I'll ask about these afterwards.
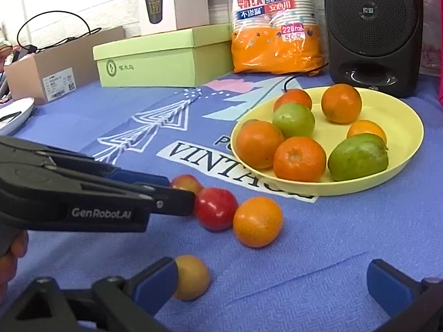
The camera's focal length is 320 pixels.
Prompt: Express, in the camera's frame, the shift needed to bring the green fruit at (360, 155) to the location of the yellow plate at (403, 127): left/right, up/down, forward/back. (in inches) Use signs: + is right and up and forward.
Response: [+2.7, +1.5, +2.8]

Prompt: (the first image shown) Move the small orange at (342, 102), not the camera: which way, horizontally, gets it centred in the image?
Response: left

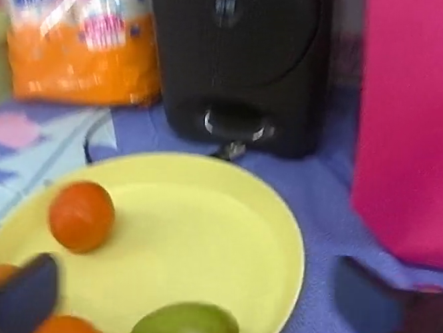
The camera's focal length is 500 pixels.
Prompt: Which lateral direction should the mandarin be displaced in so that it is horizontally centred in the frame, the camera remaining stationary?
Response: right

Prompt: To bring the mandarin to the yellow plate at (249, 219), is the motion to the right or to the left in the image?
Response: right

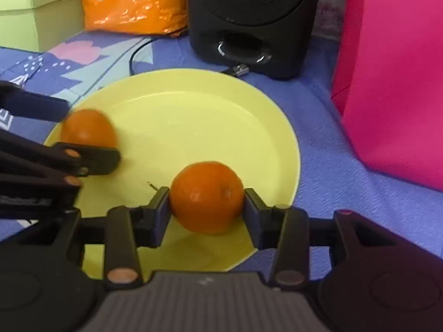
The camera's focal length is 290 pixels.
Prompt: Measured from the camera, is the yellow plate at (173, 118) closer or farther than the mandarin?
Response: farther

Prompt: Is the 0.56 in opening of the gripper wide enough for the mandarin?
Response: No

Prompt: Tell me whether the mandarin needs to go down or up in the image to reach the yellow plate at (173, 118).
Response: up

